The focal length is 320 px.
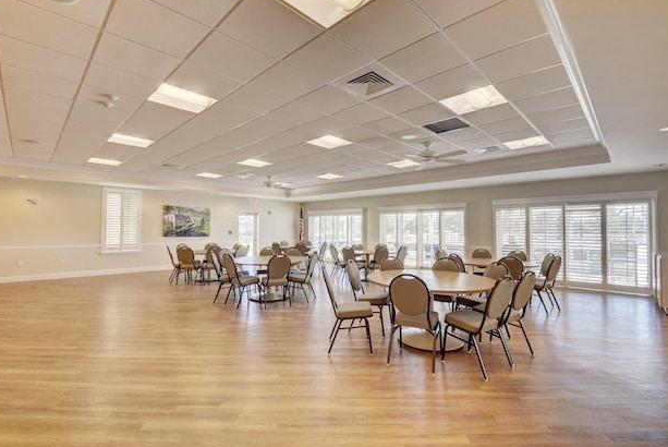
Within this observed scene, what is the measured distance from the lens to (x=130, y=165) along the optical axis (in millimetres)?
7820

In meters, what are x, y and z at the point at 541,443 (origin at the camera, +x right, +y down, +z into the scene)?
(1.36, 1.44, 2.08)

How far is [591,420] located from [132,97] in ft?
17.7

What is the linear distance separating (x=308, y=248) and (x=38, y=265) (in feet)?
23.7

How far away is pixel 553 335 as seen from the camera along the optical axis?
164 inches

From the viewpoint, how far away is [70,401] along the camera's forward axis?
2.55 metres

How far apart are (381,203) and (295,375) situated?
9037mm

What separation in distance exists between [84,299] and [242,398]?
5417 mm

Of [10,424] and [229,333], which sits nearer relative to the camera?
[10,424]

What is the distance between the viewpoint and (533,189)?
26.7ft

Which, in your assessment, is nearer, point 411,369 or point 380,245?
point 411,369

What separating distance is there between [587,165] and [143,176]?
1070 cm

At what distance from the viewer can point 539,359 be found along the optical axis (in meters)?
3.40

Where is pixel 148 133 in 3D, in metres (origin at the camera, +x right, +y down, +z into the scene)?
(-3.07, -1.49, 5.25)

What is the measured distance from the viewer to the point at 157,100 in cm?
398

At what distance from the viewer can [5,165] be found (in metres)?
7.15

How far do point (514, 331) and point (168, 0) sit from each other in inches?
202

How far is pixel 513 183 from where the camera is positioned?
8402 mm

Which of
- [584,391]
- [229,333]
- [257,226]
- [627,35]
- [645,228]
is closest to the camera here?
[627,35]

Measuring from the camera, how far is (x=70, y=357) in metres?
3.42

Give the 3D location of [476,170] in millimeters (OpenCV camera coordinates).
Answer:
(3360, -1245, 7454)

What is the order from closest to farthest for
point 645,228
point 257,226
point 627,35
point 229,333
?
point 627,35 < point 229,333 < point 645,228 < point 257,226
